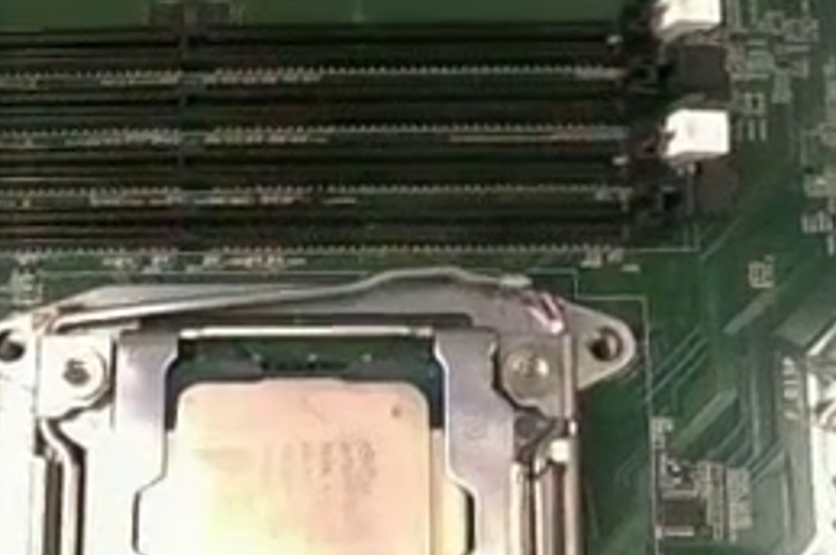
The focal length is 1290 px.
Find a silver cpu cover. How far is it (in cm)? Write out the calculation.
Pixel: (308, 514)
Edges: (31, 531), (579, 522)
Apparent size = √((579 - 31)² + (531 - 522)²) = 548 px
True size ≈ 8.2 cm
Distance = focal length × true size / apparent size = 1290 × 8.2 / 548 = 19.3 cm
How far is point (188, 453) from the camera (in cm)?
19.3
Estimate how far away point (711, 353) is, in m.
0.201
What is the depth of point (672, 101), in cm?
19.6
